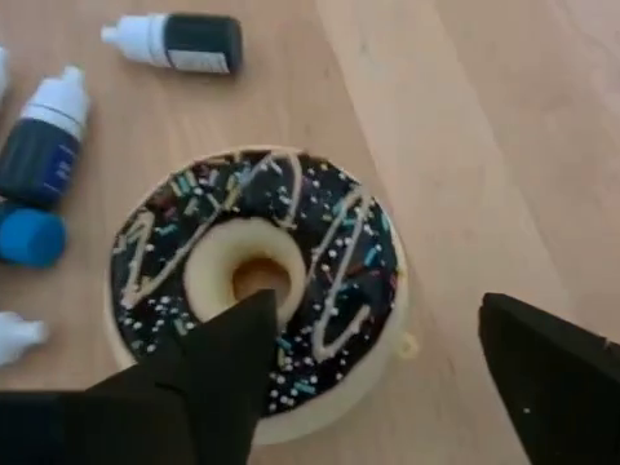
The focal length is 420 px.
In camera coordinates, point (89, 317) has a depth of 13 centimetres.
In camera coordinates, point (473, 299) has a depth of 13 centimetres.
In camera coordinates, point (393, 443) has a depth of 12 centimetres.
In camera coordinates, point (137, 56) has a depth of 15 centimetres.
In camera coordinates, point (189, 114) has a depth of 15 centimetres.
